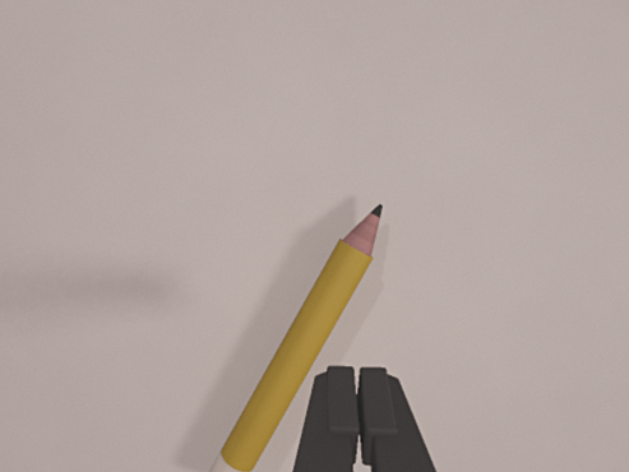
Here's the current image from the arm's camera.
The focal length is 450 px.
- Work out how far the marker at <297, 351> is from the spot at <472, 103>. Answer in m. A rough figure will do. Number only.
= 0.09
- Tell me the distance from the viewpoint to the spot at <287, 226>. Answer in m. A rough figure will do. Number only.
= 0.14
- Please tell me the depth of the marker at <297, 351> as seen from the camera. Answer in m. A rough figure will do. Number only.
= 0.13
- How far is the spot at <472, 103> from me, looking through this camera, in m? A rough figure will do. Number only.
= 0.13
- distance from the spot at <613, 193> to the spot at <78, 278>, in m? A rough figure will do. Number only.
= 0.16
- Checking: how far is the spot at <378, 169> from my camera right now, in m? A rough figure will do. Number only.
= 0.14
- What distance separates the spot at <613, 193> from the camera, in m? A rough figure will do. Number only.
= 0.14
